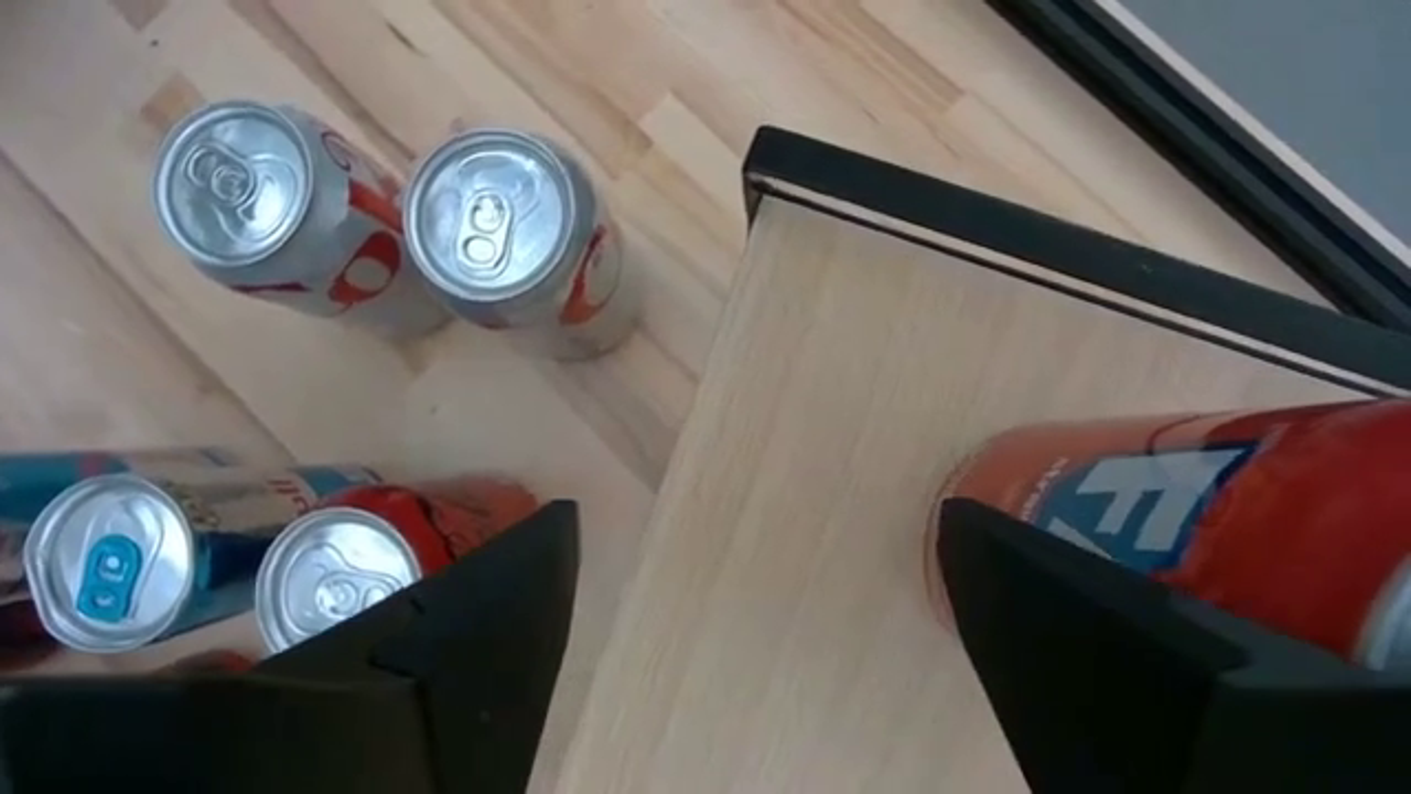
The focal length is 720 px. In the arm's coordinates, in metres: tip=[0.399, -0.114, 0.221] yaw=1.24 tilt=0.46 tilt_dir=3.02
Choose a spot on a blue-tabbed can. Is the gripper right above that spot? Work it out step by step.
Blue-tabbed can: at (148, 543)
Spot straight below the gripper: (770, 499)
Error right in the picture: about -0.183 m
Error up in the picture: about -0.015 m
Picture right, in the arm's axes = (cos(yaw), sin(yaw)) = (cos(1.24), sin(1.24)) = (0.325, 0.946)
Picture up, in the arm's axes = (-sin(yaw), cos(yaw)) = (-0.946, 0.325)
Move = error right * picture right + error up * picture up = -0.183 * (0.325, 0.946) + (-0.015) * (-0.946, 0.325) = (-0.045, -0.178) m
Target = tip + move = (0.399, -0.114) + (-0.045, -0.178) = (0.354, -0.292) m
Length of the move = sqrt((-0.045)^2 + (-0.178)^2) = 0.184 m
Lined up (within 0.02 m)? 0.184 >= 0.02, so no
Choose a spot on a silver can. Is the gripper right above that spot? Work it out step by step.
Silver can: at (340, 561)
Spot straight below the gripper: (770, 499)
Error right in the picture: about -0.129 m
Error up in the picture: about -0.021 m
Picture right, in the arm's axes = (cos(yaw), sin(yaw)) = (cos(1.24), sin(1.24)) = (0.325, 0.946)
Picture up, in the arm's axes = (-sin(yaw), cos(yaw)) = (-0.946, 0.325)
Move = error right * picture right + error up * picture up = -0.129 * (0.325, 0.946) + (-0.021) * (-0.946, 0.325) = (-0.022, -0.129) m
Target = tip + move = (0.399, -0.114) + (-0.022, -0.129) = (0.377, -0.243) m
Length of the move = sqrt((-0.022)^2 + (-0.129)^2) = 0.131 m
Lined up (within 0.02 m)? 0.131 >= 0.02, so no
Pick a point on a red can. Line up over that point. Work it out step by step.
Red can: at (384, 532)
Spot straight below the gripper: (770, 499)
Error right in the picture: about -0.116 m
Error up in the picture: about -0.012 m
Picture right, in the arm's axes = (cos(yaw), sin(yaw)) = (cos(1.24), sin(1.24)) = (0.325, 0.946)
Picture up, in the arm's axes = (-sin(yaw), cos(yaw)) = (-0.946, 0.325)
Move = error right * picture right + error up * picture up = -0.116 * (0.325, 0.946) + (-0.012) * (-0.946, 0.325) = (-0.026, -0.114) m
Target = tip + move = (0.399, -0.114) + (-0.026, -0.114) = (0.373, -0.228) m
Length of the move = sqrt((-0.026)^2 + (-0.114)^2) = 0.117 m
Lined up to begin with (within 0.02 m)? 0.117 >= 0.02, so no
